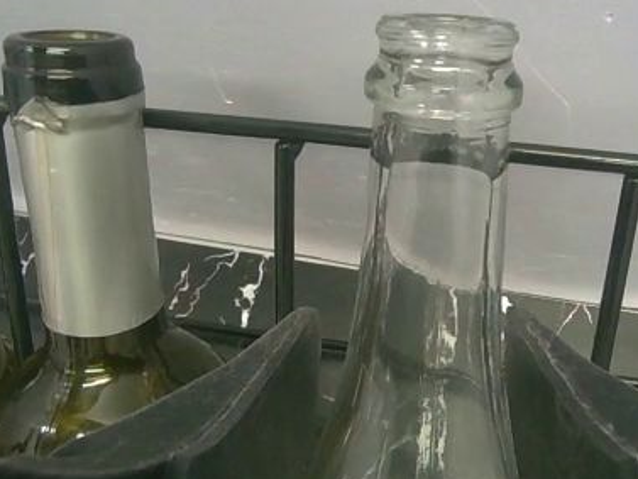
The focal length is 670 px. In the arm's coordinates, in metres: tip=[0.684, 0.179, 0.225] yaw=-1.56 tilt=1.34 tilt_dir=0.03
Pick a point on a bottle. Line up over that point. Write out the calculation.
Bottle: at (114, 352)
Going straight down, the gripper lands at: (410, 325)
Gap right in the picture ≈ -0.076 m
Gap up in the picture ≈ 0.000 m
Picture right, in the arm's axes = (cos(yaw), sin(yaw)) = (cos(-1.56), sin(-1.56)) = (0.011, -1.000)
Picture up, in the arm's axes = (-sin(yaw), cos(yaw)) = (1.000, 0.011)
Move = gap right * picture right + gap up * picture up = -0.076 * (0.011, -1.000) + 0.000 * (1.000, 0.011) = (-0.001, 0.076) m
New position = tip + move = (0.684, 0.179) + (-0.001, 0.076) = (0.683, 0.255) m
Length of the move = sqrt((-0.001)^2 + 0.076^2) = 0.076 m
Lined up before the move (within 0.02 m)? 0.076 >= 0.02, so no
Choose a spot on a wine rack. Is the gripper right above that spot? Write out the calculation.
Wine rack: at (637, 170)
Going straight down, the gripper lands at: (410, 325)
Gap right in the picture ≈ 0.052 m
Gap up in the picture ≈ 0.032 m
Picture right, in the arm's axes = (cos(yaw), sin(yaw)) = (cos(-1.56), sin(-1.56)) = (0.011, -1.000)
Picture up, in the arm's axes = (-sin(yaw), cos(yaw)) = (1.000, 0.011)
Move = gap right * picture right + gap up * picture up = 0.052 * (0.011, -1.000) + 0.032 * (1.000, 0.011) = (0.033, -0.052) m
New position = tip + move = (0.684, 0.179) + (0.033, -0.052) = (0.717, 0.127) m
Length of the move = sqrt(0.033^2 + (-0.052)^2) = 0.062 m
Lined up (within 0.02 m)? 0.062 >= 0.02, so no
